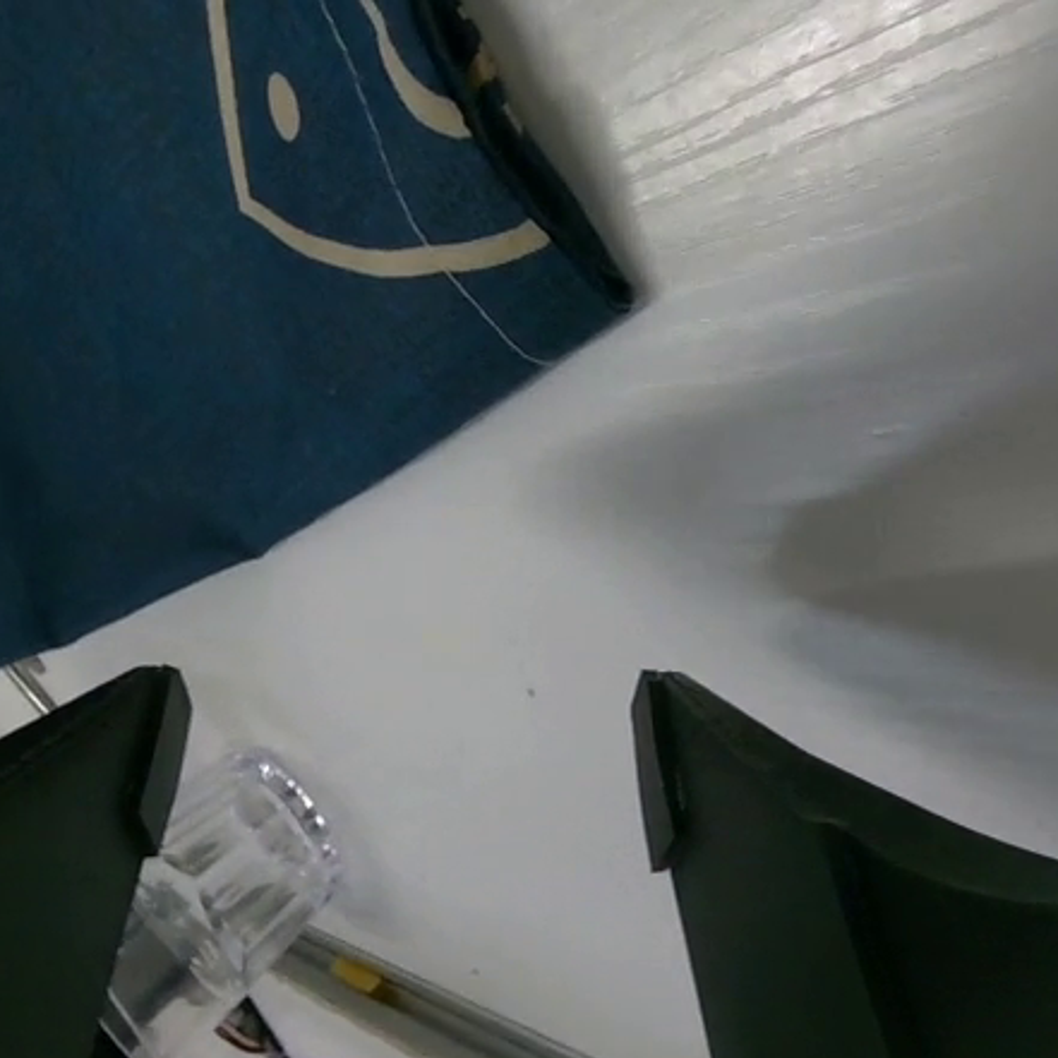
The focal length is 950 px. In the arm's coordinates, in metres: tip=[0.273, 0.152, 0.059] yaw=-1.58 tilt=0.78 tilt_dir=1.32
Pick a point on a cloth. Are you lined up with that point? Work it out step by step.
Cloth: at (269, 217)
Spot straight below the gripper: (588, 555)
Offset right in the image ≈ -0.079 m
Offset up in the image ≈ 0.044 m
Image right, in the arm's axes = (cos(yaw), sin(yaw)) = (cos(-1.58), sin(-1.58)) = (-0.009, -1.000)
Image up, in the arm's axes = (-sin(yaw), cos(yaw)) = (1.000, -0.009)
Move = offset right × image right + offset up × image up = -0.079 × (-0.009, -1.000) + 0.044 × (1.000, -0.009) = (0.045, 0.079) m
Target = tip + move = (0.273, 0.152) + (0.045, 0.079) = (0.318, 0.231) m
Distance to move = √(0.045² + 0.079²) = 0.091 m
Lined up (within 0.02 m)? 0.091 ≥ 0.02, so no
